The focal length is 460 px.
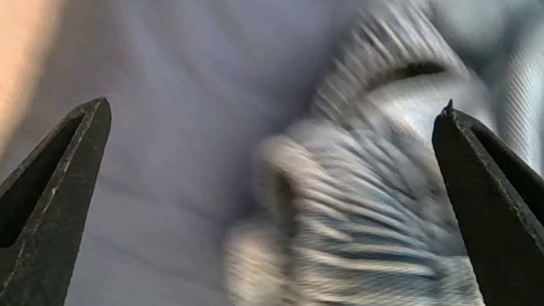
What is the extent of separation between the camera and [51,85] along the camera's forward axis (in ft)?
0.75

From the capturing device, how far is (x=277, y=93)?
0.803 ft

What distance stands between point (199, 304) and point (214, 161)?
0.08 metres

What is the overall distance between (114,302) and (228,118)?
10.8 cm

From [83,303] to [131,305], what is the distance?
0.078 feet

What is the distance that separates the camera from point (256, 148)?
243 millimetres

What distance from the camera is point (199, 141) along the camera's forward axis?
9.02 inches

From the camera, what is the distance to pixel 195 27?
223 mm

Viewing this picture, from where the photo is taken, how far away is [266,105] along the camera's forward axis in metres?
0.24

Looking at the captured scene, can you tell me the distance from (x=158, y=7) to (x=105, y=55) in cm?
3.6

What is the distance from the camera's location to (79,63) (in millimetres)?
223

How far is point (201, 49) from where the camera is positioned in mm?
225

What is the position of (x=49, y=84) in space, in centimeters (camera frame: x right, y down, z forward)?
(-11.8, -3.6, 22.9)

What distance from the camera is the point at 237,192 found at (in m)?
0.24

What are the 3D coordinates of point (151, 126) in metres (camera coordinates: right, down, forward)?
(-0.060, -0.013, 0.220)

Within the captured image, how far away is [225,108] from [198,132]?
0.02 meters

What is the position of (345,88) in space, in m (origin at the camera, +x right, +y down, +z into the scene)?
(0.039, -0.035, 0.251)
